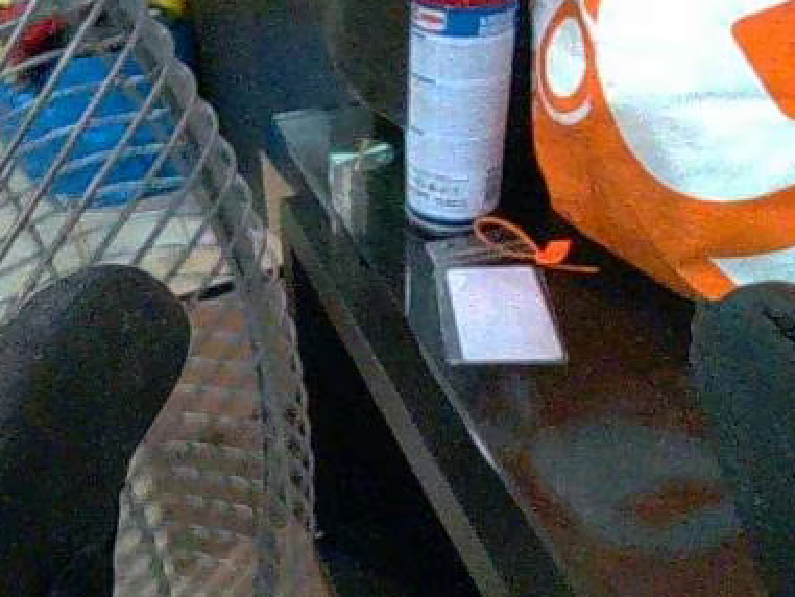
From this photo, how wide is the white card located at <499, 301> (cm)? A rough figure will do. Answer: 5 cm
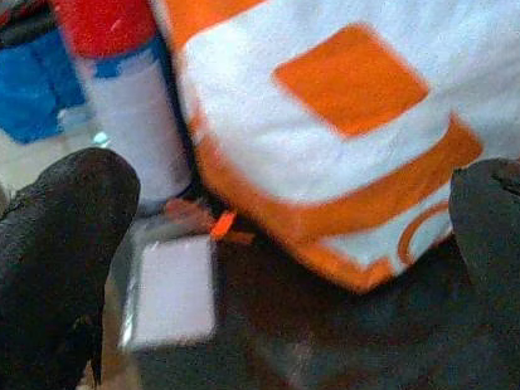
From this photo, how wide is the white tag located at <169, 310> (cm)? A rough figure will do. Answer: 6 cm
